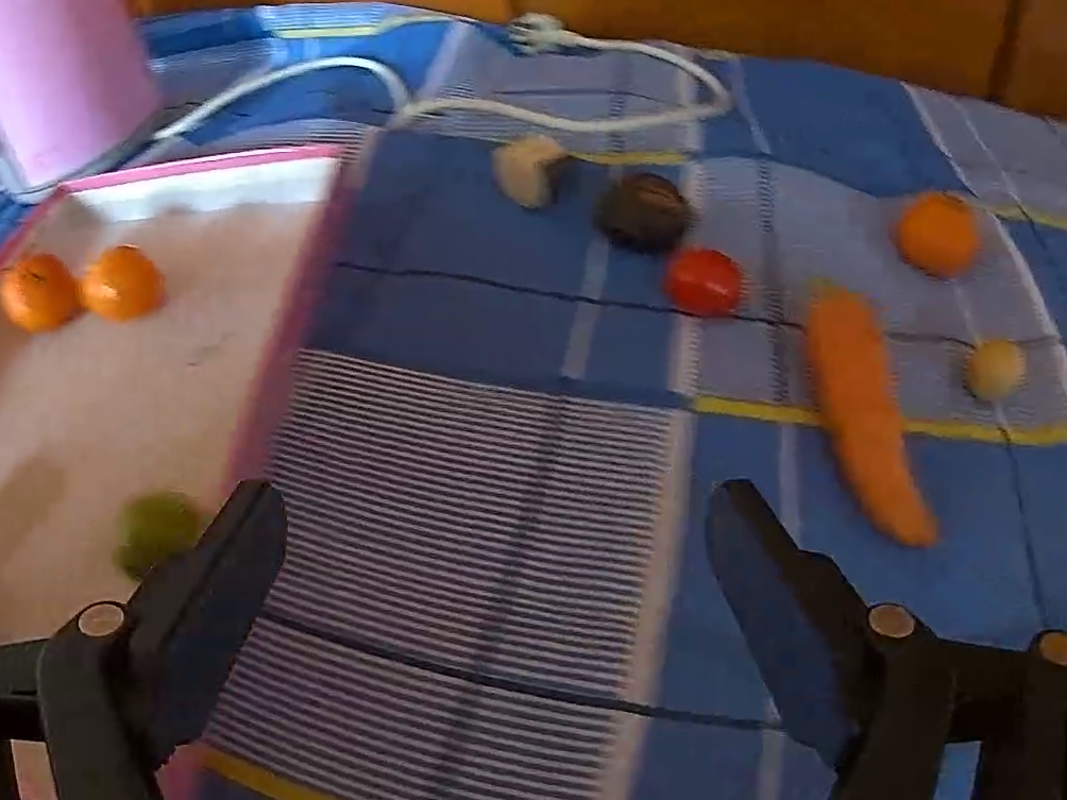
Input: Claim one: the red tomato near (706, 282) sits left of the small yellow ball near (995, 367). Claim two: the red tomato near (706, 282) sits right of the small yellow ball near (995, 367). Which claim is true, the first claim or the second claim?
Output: The first claim.
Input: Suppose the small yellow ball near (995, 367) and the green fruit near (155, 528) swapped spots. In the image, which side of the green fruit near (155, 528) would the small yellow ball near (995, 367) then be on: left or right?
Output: Left.
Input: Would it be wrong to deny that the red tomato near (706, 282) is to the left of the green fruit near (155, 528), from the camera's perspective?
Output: No.
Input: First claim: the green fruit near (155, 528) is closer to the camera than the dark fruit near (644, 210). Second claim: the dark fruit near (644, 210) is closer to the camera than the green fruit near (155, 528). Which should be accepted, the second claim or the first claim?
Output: The first claim.
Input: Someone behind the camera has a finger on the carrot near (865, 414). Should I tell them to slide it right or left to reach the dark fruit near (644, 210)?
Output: Left.
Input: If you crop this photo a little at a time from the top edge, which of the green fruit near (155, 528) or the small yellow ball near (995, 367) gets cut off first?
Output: The small yellow ball.
